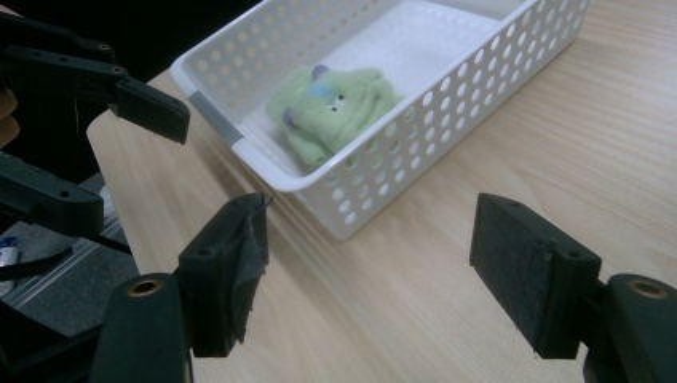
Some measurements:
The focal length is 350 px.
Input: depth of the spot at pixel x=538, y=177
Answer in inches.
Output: 9 in
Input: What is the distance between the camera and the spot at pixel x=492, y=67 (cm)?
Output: 23 cm
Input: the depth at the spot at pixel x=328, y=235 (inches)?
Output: 10 in
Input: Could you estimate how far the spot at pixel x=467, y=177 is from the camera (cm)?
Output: 25 cm
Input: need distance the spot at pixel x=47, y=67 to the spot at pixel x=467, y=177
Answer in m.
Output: 0.25 m
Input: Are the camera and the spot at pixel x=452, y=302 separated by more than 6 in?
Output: yes
